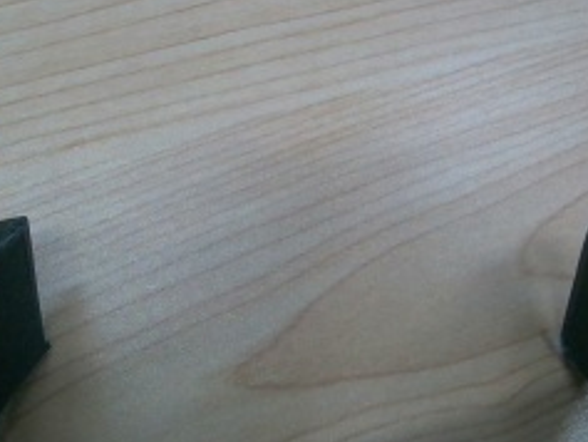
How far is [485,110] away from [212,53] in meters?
0.063

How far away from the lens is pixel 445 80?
0.125 metres

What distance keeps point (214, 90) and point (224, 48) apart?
0.012 metres

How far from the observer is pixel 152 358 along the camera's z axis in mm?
94

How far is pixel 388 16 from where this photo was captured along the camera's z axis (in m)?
0.132

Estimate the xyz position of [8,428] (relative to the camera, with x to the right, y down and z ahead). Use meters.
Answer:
(-0.048, 0.035, 0.087)

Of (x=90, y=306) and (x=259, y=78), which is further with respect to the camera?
(x=259, y=78)

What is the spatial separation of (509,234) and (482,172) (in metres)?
0.014

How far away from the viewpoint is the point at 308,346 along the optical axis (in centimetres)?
9.7

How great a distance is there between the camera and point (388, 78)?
12.4 cm

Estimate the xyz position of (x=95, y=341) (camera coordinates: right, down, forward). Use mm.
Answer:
(-36, 22, 94)

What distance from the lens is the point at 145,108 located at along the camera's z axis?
0.116 m

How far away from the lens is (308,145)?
0.377 feet

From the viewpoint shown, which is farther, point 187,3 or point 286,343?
point 187,3

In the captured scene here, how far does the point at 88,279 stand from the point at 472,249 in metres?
0.074

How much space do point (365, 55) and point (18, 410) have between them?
0.336 ft

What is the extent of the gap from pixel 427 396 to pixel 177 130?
0.072 meters

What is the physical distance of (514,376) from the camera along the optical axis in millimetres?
98

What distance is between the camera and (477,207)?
112 mm

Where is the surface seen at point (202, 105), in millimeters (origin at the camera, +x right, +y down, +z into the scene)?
(-20, -25, 117)

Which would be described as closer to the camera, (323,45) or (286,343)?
(286,343)
